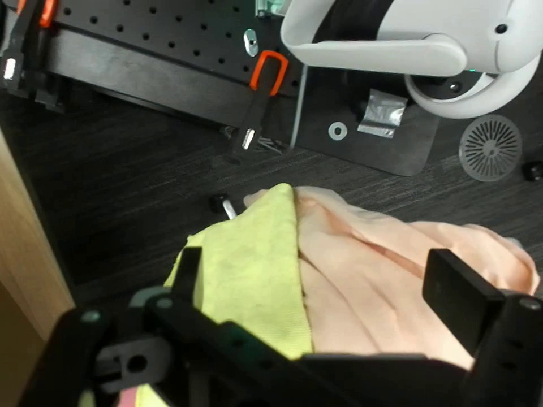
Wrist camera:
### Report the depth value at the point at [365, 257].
34.2 cm

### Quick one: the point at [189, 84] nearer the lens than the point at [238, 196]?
yes

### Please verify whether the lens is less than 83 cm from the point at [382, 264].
yes

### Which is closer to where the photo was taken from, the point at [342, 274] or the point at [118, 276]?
the point at [342, 274]

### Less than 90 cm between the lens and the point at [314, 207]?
yes

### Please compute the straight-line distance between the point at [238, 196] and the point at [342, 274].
120.1 cm

